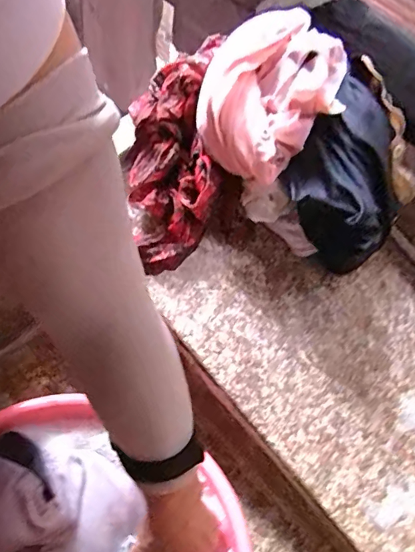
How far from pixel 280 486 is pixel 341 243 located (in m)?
0.289

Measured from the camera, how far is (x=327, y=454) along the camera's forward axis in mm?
484

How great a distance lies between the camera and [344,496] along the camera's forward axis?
474mm

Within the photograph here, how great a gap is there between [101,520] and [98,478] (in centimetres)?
4.2

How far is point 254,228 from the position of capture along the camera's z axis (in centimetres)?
56.8

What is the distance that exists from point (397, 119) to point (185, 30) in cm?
43.0

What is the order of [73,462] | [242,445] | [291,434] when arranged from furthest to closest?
1. [242,445]
2. [291,434]
3. [73,462]

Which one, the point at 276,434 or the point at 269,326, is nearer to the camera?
the point at 276,434

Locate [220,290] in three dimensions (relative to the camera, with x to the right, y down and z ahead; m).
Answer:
(0.013, 0.019, 0.523)

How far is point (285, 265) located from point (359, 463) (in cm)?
24.1

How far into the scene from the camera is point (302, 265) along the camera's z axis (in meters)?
0.562

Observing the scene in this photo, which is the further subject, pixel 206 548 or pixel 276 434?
pixel 276 434

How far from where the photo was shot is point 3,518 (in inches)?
14.78

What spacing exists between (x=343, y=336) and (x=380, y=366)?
0.055 metres

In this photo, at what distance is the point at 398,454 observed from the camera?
510 millimetres

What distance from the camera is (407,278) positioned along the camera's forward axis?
604mm

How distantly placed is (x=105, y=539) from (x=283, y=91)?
18.72 inches

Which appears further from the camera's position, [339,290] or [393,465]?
[339,290]

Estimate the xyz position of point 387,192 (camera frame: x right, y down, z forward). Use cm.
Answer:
(17.2, -7.6, 49.5)

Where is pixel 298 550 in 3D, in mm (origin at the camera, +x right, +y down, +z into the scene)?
(116, 342, 519)

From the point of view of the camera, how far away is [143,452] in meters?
0.285

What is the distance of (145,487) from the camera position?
30.4 cm

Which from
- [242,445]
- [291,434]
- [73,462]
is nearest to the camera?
[73,462]
